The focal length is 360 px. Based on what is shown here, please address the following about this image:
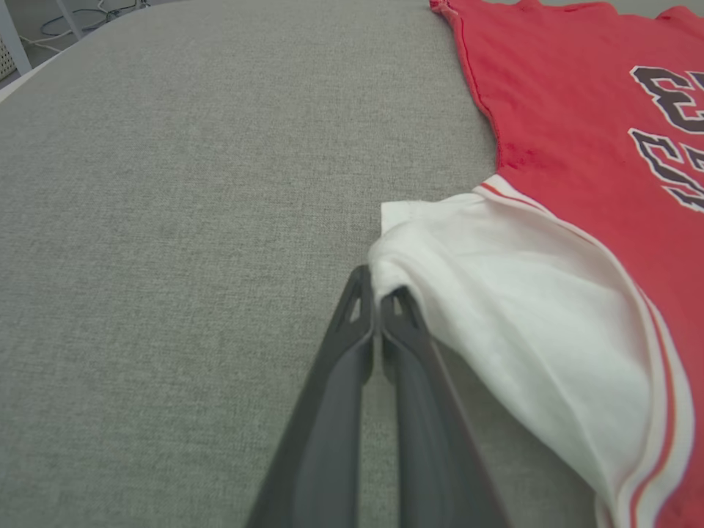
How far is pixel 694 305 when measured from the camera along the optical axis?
0.14 metres

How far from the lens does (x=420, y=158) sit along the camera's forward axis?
193 mm

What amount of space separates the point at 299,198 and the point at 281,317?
6.3cm

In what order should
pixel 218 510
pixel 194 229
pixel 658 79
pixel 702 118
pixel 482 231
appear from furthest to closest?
1. pixel 658 79
2. pixel 702 118
3. pixel 194 229
4. pixel 482 231
5. pixel 218 510

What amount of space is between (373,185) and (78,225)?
0.15 m

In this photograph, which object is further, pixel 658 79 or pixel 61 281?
pixel 658 79

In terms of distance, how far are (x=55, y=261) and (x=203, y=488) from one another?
0.403 feet

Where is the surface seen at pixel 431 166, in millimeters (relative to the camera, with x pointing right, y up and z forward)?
(43, 52, 189)

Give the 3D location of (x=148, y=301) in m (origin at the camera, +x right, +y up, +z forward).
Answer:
(-0.086, -0.016, 0.154)

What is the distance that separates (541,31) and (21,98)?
1.364 ft

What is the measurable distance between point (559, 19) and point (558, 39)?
2.07 inches

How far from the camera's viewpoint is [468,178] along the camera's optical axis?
0.604 ft

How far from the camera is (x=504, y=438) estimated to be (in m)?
0.13

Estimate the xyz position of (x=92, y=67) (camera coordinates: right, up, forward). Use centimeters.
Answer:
(-20.3, 15.4, 27.3)

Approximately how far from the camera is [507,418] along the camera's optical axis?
0.13m

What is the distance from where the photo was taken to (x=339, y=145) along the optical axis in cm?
20.0

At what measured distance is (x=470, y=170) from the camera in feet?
0.62

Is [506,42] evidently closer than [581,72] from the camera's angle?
No

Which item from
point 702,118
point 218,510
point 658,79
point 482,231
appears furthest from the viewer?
point 658,79

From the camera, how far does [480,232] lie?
15.0cm

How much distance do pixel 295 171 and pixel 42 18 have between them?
172.7 cm

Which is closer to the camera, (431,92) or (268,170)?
(268,170)

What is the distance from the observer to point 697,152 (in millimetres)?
193
